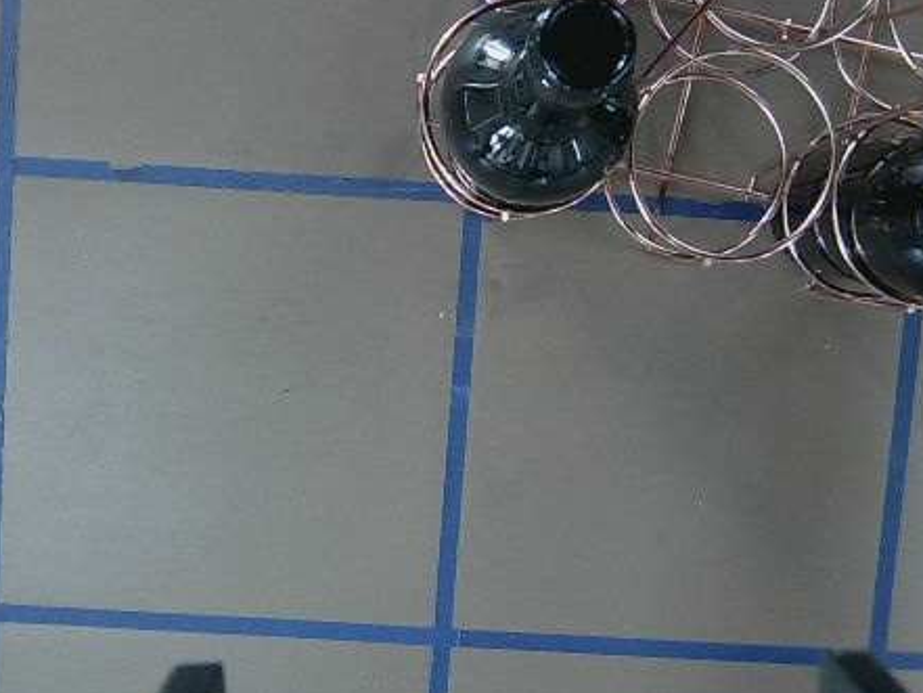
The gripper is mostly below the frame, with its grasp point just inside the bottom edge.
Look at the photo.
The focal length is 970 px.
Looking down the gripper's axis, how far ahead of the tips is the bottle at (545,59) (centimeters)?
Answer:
10.3 centimeters.
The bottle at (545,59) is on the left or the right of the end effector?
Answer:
Right.
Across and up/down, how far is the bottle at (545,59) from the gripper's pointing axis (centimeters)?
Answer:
Right 1.4 centimeters, up 11.8 centimeters.
